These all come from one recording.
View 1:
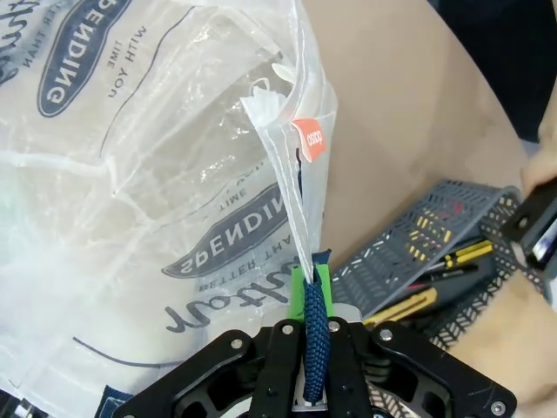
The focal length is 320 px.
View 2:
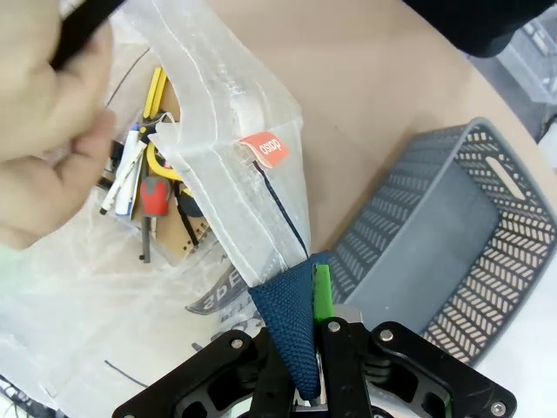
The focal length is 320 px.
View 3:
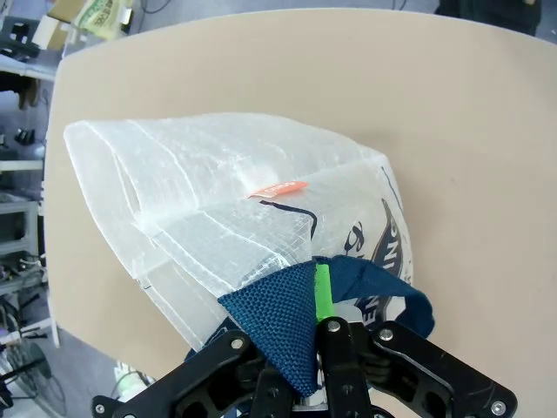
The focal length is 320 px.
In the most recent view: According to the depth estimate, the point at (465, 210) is 30.9 centimetres from the camera.
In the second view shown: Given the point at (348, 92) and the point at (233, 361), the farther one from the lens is the point at (348, 92).
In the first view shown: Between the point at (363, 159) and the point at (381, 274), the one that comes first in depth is the point at (381, 274).
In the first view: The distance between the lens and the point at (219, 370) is 8.9 centimetres.
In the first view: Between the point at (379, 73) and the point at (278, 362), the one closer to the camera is the point at (278, 362).
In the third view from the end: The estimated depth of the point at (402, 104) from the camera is 36.5 centimetres.
